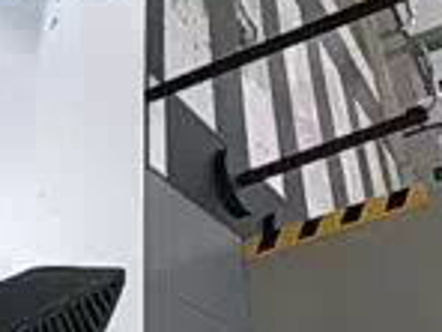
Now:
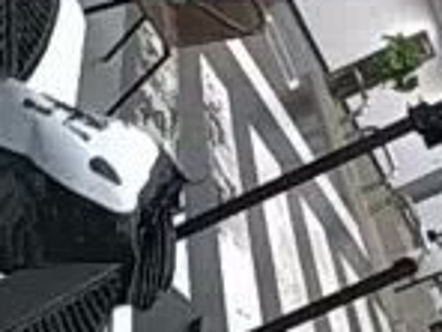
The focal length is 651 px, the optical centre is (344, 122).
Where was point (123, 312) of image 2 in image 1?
[159, 134]
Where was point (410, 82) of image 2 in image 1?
out of view
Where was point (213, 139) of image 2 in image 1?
out of view
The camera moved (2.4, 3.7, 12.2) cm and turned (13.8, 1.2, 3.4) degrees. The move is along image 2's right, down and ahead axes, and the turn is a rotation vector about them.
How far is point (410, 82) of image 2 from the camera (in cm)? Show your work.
Match in image 1: out of view, so can't triangulate
Depth by eye ~ 683.2 cm
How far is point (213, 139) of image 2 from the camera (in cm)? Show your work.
Match in image 1: out of view, so can't triangulate
Depth by eye ~ 392.4 cm
